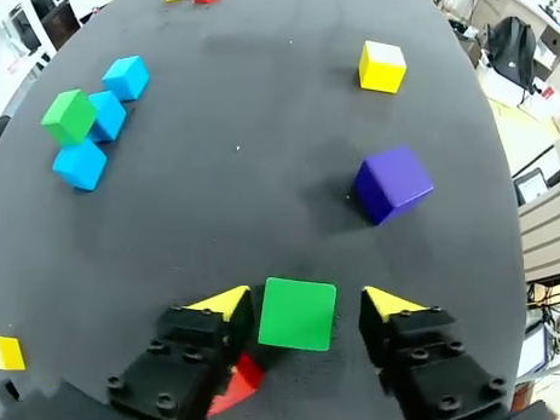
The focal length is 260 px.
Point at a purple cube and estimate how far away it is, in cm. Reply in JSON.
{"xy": [391, 185], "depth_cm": 12.3}
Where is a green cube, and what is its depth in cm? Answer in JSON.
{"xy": [296, 314], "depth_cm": 9.7}
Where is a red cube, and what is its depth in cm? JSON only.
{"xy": [236, 384], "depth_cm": 8.3}
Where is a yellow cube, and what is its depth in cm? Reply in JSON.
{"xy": [381, 65], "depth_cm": 16.8}
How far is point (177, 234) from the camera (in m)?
0.138
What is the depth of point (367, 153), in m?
0.167
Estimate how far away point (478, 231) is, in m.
0.147
